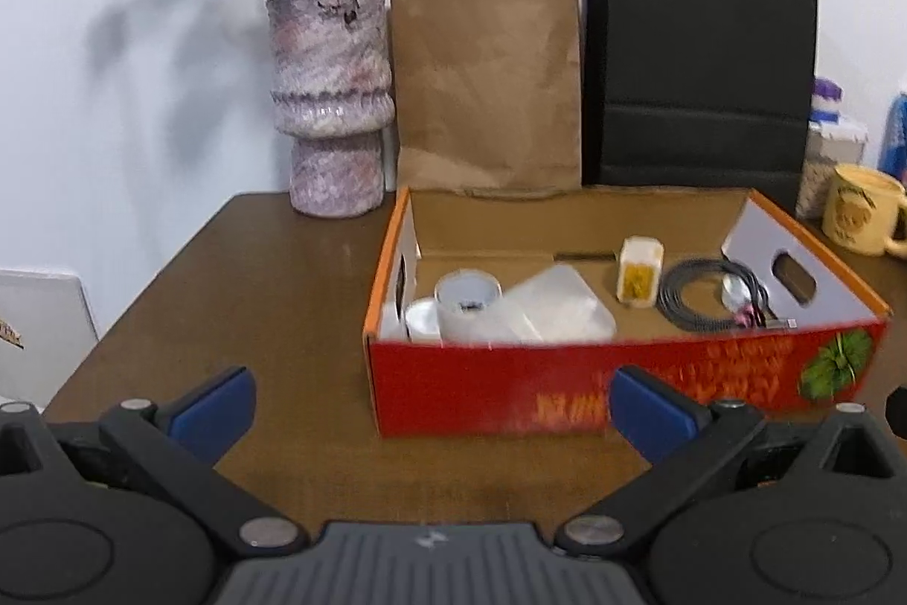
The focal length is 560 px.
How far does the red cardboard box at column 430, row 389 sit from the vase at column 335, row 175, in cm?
34.5 cm
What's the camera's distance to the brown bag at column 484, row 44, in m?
0.564 m
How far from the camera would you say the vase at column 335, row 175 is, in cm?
57.9 cm
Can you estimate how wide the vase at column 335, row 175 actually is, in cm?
10.2 cm
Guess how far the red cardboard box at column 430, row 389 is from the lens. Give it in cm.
28.3 cm
